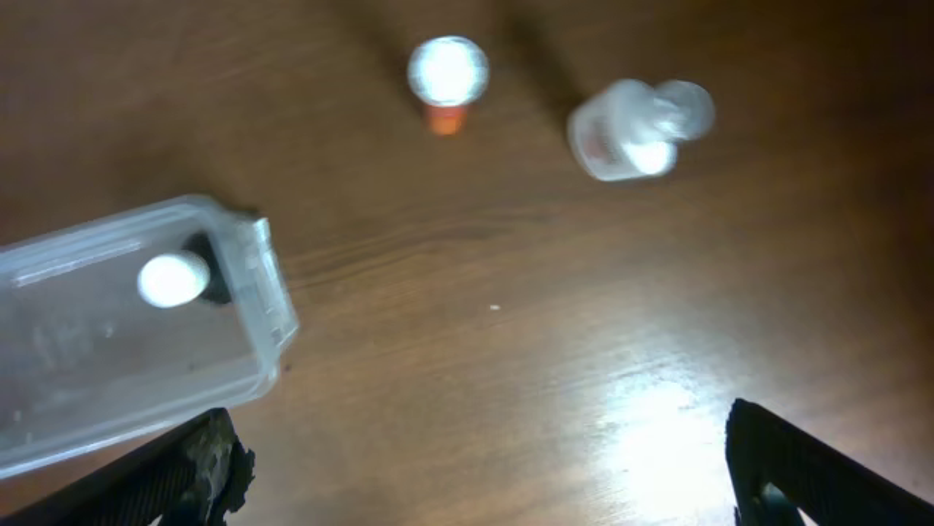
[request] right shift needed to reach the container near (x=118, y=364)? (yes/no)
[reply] no
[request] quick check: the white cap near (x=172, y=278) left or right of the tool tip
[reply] Left, as far as I can tell.
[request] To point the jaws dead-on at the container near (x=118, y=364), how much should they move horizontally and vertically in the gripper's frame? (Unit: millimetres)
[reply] Move the gripper 288mm to the left and 169mm down.
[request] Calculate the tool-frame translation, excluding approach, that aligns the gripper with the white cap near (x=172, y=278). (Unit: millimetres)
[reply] You'd move 168mm to the left and 50mm down.
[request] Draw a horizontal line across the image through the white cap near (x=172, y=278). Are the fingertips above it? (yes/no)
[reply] No.
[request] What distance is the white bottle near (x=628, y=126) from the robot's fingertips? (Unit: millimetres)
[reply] Around 247mm to the white bottle near (x=628, y=126).
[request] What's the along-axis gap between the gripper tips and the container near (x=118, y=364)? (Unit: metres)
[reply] Estimated 0.246m.
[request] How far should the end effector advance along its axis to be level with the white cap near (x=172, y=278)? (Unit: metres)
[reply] Approximately 0.170m.
